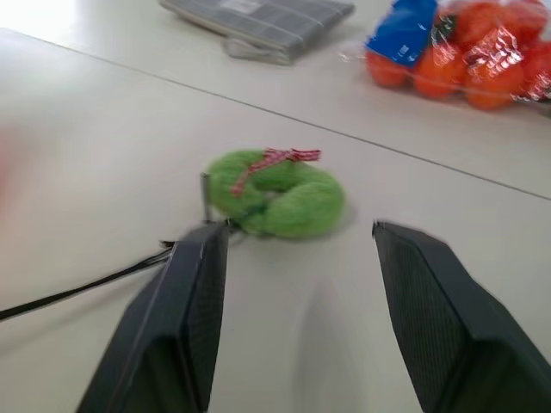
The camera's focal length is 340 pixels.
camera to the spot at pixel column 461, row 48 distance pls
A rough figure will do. Depth: 26 centimeters.
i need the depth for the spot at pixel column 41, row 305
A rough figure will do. Roughly 14 centimeters from the viewpoint.
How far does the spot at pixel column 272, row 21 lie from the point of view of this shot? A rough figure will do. Looks like 38 centimeters.
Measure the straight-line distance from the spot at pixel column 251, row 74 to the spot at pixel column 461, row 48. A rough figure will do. Straight line: 17 centimeters.
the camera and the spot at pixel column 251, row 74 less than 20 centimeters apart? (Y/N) N.
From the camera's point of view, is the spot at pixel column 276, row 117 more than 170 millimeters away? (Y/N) Y.
